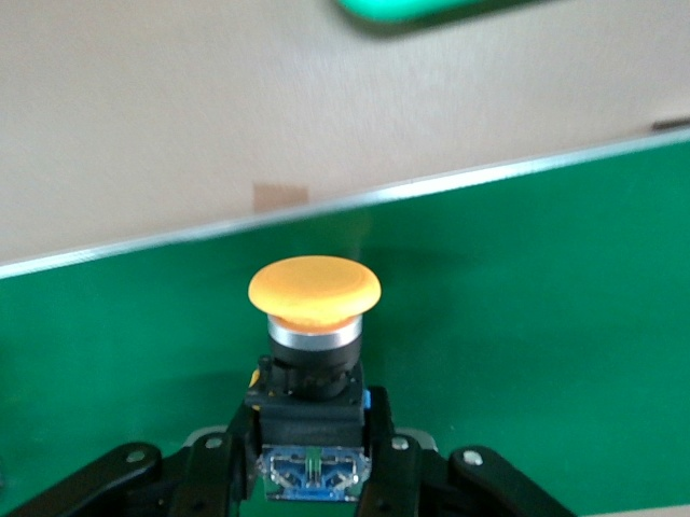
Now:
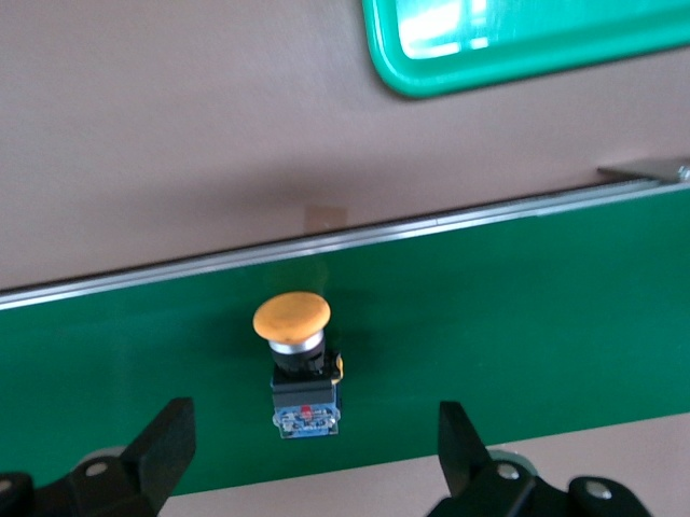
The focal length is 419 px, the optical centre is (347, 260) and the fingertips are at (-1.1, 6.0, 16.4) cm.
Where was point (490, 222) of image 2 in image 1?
[481, 182]
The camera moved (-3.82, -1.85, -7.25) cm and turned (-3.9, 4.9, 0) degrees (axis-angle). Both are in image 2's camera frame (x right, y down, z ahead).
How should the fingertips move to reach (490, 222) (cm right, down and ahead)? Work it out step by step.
Same point in image 1: (481, 182)
Lens distortion: small
With the camera's turn undone = (481, 182) rotated by (3.9, -4.9, 0) degrees = (444, 154)
Disparity in y = 154 - 222 = -68 px
Pixels from centre = 154 - 260 = -106 px
Depth = (focal length * move down - pixels from centre * move ahead) / disparity = (419 * (-1.85) - (-106) * (-7.25)) / (-68) = (-775.15 - 768.5) / (-68) = -1543.65 / (-68) = 22.7 cm
Right of the camera = (x - centre x) * depth / focal length = (490 - 347) * 22.7 / 419 = 7.7 cm
Down from the camera = (y - centre y) * depth / focal length = (222 - 260) * 22.7 / 419 = -2.1 cm
Offset = (right, down, depth) - fingertips = (7.7, -2.1, 22.7) - (-1.1, 6.0, 16.4) = (8.8, -8.1, 6.3) cm
Between the fingers? no
